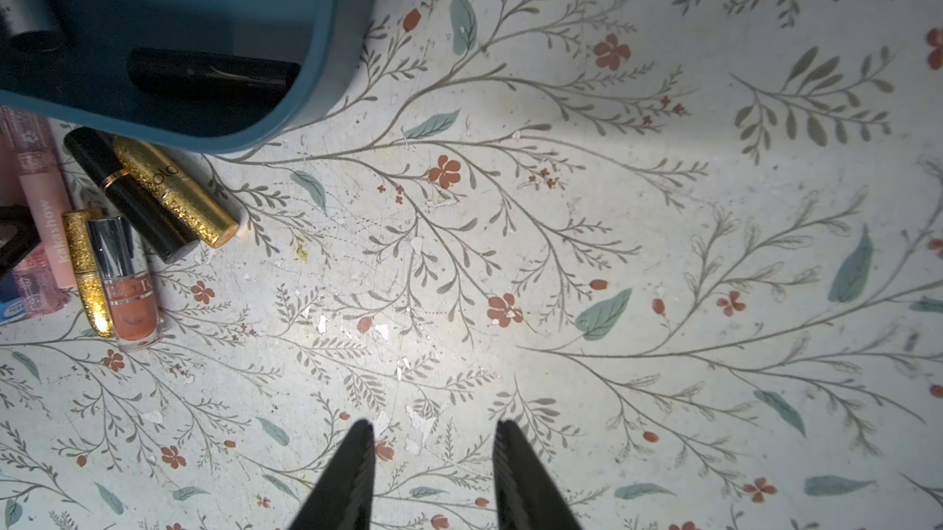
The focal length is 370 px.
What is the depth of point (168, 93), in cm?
18.1
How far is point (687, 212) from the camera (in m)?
0.178
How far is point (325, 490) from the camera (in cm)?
7.1
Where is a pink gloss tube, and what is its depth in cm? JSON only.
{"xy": [25, 127], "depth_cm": 21.1}
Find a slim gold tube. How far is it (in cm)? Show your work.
Pixel: (84, 266)
Edges: (81, 210), (102, 336)
Size in the image = √((102 − 81)² + (336 − 210)²) = 128 px
True size ≈ 7.0 cm
Distance = focal length × true size / size in the image = 370 × 7.0 / 128 = 20.2 cm
